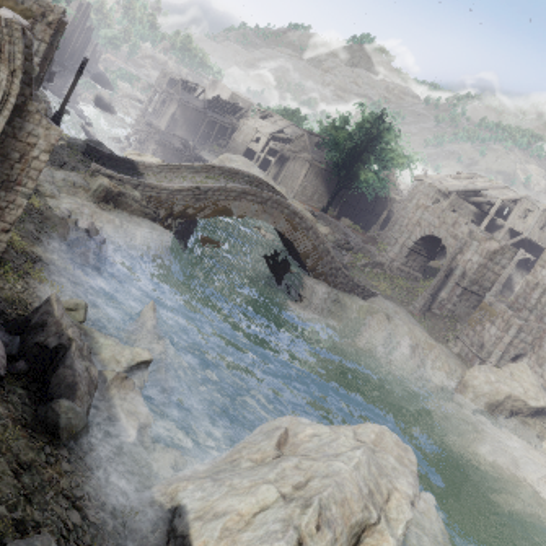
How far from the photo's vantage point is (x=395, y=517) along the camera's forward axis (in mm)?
10680

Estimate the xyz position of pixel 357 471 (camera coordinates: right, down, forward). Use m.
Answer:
(1.54, 3.61, 10.70)

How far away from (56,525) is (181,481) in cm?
286

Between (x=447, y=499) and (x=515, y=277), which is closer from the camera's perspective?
(x=447, y=499)

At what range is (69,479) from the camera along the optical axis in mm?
8898

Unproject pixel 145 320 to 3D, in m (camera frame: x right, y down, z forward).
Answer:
(-3.98, 1.36, 16.40)

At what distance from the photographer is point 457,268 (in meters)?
36.2

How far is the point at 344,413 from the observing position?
71.5 ft

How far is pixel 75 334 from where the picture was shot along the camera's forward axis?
1167 cm

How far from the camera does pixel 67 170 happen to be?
2378 centimetres

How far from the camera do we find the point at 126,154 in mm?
36967

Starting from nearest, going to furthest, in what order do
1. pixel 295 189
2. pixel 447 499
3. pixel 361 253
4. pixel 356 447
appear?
pixel 356 447 < pixel 447 499 < pixel 361 253 < pixel 295 189

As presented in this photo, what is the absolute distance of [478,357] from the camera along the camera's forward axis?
3110cm

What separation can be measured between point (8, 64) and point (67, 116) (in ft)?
115

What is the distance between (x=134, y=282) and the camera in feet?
67.9

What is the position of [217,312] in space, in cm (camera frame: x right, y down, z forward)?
(-256, 158, 2393)

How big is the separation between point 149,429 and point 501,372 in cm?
2076

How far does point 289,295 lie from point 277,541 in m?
23.0

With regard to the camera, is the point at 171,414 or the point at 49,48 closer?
the point at 171,414

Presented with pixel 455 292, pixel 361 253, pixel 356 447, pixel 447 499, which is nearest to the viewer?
pixel 356 447

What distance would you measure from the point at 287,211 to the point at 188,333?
38.4 ft

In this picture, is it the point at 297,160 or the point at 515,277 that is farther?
the point at 297,160

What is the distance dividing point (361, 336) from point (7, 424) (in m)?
22.7
